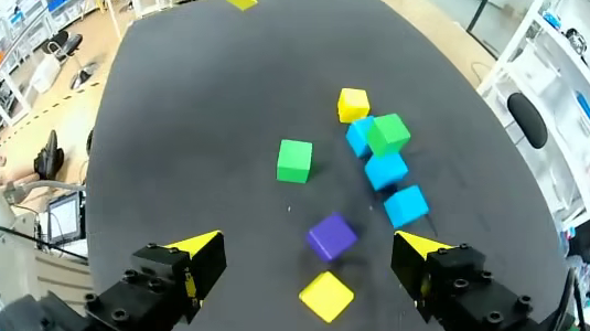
If this photo were printed on clear film and viewed from the back, would the blue cube at 406,205 be on the left or right of the green cube at 296,152?
(A) right
(B) left
Answer:
B
Where would the blue cube at 406,205 land, top or bottom, once the image is given a quarter-turn clockwise?
(A) top
(B) bottom
Answer:
B
Compared with the purple cube at 330,237, does the yellow cube at 325,296 have more room between it and the photo's top edge?
(A) yes
(B) no
Answer:
A
